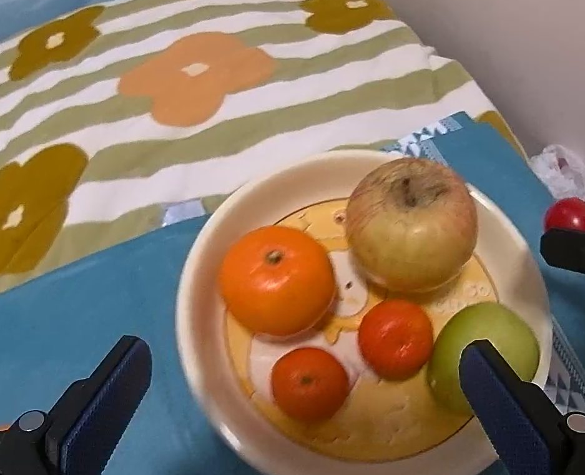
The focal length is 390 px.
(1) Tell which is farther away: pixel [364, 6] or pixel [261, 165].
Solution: Pixel [364, 6].
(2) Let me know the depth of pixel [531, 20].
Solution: 58.4 centimeters.
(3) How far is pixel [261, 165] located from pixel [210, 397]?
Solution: 41.1 centimeters.
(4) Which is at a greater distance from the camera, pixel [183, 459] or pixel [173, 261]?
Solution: Pixel [173, 261].
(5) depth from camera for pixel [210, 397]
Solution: 15.5 centimeters.
